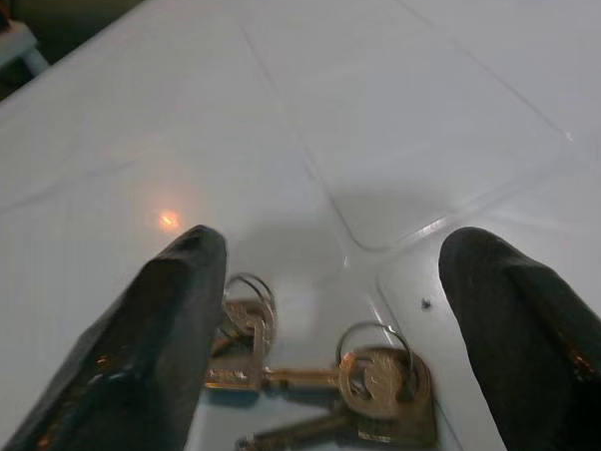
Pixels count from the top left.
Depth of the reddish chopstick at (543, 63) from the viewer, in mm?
No reddish chopstick in view, so I can't say.
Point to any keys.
(317, 379)
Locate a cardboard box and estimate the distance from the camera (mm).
This photo doesn't show any cardboard box.
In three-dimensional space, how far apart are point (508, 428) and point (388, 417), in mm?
45 mm
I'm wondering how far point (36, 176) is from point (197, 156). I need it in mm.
87 mm
